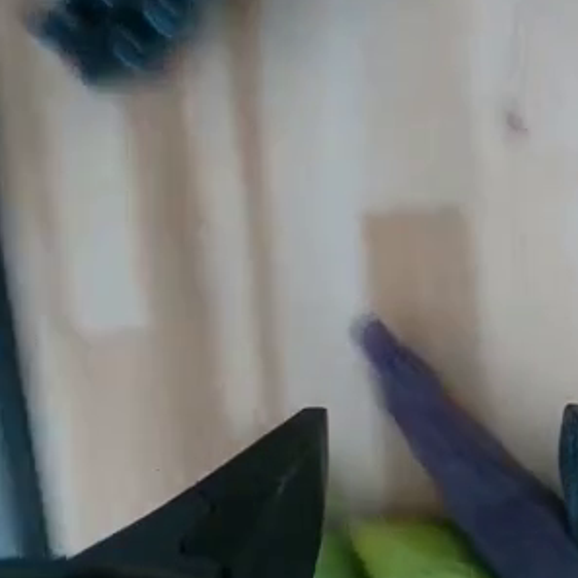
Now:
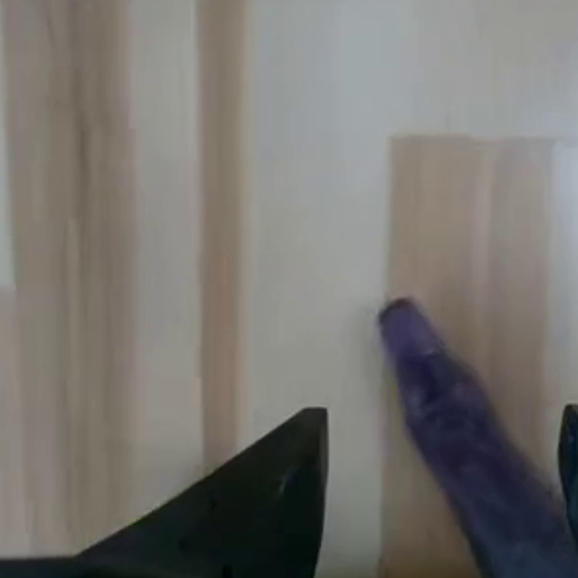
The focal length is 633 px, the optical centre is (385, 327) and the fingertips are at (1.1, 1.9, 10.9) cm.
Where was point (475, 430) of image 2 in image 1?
[434, 406]
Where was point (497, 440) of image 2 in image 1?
[452, 411]
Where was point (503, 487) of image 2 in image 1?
[457, 443]
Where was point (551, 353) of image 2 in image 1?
[483, 348]
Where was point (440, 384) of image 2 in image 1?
[405, 376]
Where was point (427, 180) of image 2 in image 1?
[384, 239]
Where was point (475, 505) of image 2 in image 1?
[437, 455]
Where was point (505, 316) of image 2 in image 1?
[447, 324]
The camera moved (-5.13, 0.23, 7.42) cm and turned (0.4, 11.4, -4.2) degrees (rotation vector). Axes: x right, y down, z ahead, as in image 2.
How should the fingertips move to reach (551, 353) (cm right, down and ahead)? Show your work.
Match in image 1: (483, 348)
Lens distortion: small
Without the rotation = (483, 348) rotated by (-0.4, -11.4, 4.2) degrees = (354, 355)
Parallax in x = 354 − 551 = -197 px
Pixels from centre = 354 − 385 = -31 px
Depth = (focal length × move right − pixels from centre × move ahead) ÷ parallax = (633 × (-5.13) − (-31) × 7.42) ÷ (-197) = (-3247.29 − (-230.02)) ÷ (-197) = -3017.27 ÷ (-197) = 15.3 cm
Right of the camera = (x − centre x) × depth ÷ focal length = (551 − 385) × 15.3 ÷ 633 = 4.0 cm
Down from the camera = (y − centre y) × depth ÷ focal length = (353 − 327) × 15.3 ÷ 633 = 0.6 cm
From the fingertips = (right, down, depth) − fingertips = (4.0, 0.6, 15.3) − (1.1, 1.9, 10.9) = (2.9, -1.3, 4.4) cm
Between the fingers? no
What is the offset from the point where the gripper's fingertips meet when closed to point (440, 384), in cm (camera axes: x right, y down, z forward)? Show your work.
Match in image 1: (405, 376)
Lens distortion: small
Without the rotation = (405, 376) rotated by (-0.4, -11.4, 4.2) degrees = (274, 378)
Parallax in x = 274 − 440 = -166 px
Pixels from centre = 274 − 385 = -111 px
Depth = (focal length × move right − pixels from centre × move ahead) ÷ parallax = (633 × (-5.13) − (-111) × 7.42) ÷ (-166) = (-3247.29 − (-823.62)) ÷ (-166) = -2423.67 ÷ (-166) = 14.6 cm
Right of the camera = (x − centre x) × depth ÷ focal length = (440 − 385) × 14.6 ÷ 633 = 1.3 cm
Down from the camera = (y − centre y) × depth ÷ focal length = (384 − 327) × 14.6 ÷ 633 = 1.3 cm
From the fingertips = (right, down, depth) − fingertips = (1.3, 1.3, 14.6) − (1.1, 1.9, 10.9) = (0.2, -0.6, 3.7) cm
Between the fingers? no
